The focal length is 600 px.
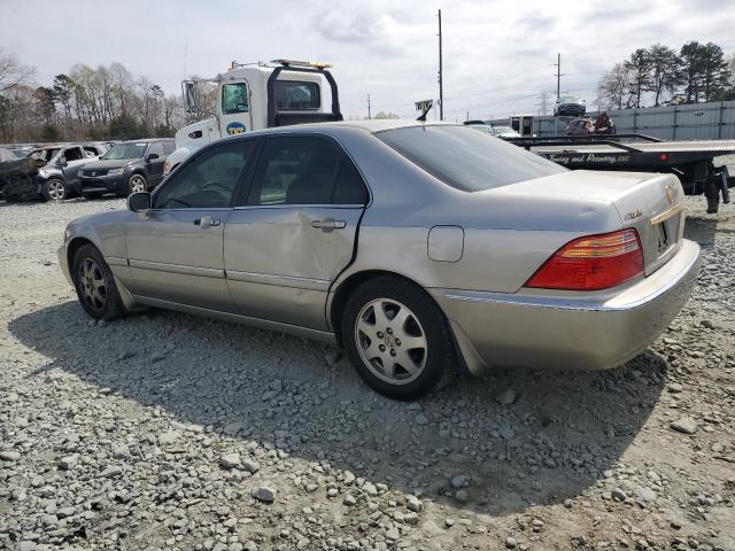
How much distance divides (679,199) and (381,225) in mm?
1810

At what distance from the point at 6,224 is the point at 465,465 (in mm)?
13346

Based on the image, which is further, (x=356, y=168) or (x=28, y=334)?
(x=28, y=334)

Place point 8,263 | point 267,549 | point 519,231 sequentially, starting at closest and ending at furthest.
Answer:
point 267,549, point 519,231, point 8,263

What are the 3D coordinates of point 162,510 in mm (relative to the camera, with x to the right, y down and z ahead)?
(-897, 1028, 2623)

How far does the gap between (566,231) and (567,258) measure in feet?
0.42

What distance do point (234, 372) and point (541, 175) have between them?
7.74ft

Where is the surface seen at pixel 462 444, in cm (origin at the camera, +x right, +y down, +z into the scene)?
(48, 85, 302)

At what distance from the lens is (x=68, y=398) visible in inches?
148

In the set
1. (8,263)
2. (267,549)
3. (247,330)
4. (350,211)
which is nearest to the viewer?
(267,549)

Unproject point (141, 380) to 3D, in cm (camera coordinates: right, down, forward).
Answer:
(-150, 70, 399)

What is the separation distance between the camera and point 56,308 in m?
5.81

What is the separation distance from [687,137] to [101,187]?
2966 cm

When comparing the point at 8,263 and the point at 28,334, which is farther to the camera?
the point at 8,263

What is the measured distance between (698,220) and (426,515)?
7.48m

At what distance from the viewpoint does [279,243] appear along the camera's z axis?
12.2ft

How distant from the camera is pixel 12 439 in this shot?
10.8 feet

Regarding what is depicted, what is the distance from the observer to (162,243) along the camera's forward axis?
14.7ft

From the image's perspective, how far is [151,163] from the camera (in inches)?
703

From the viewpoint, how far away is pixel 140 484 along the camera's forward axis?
9.22 ft

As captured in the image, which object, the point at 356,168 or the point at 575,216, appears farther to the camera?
the point at 356,168

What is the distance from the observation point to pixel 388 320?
131 inches

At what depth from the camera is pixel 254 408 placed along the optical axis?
11.6ft
